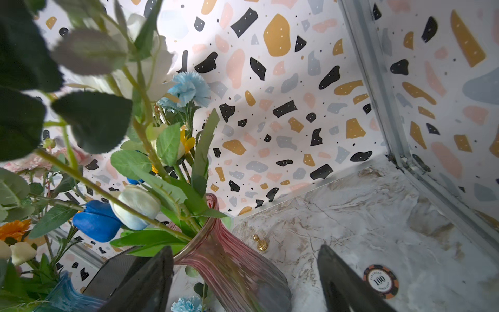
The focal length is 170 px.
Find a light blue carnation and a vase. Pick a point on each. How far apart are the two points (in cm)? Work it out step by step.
Light blue carnation: at (191, 88), depth ~ 23.0 cm
Vase: at (247, 283), depth ~ 23.7 cm
Difference across the image ~ 25.5 cm
Depth difference = 23.7 - 23.0 = 0.7 cm
Total distance = sqrt(difference across the image**2 + depth difference**2) = sqrt(25.5**2 + 0.7**2) = 25.5 cm
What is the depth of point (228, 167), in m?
0.508
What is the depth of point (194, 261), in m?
0.205
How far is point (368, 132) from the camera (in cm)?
40.5
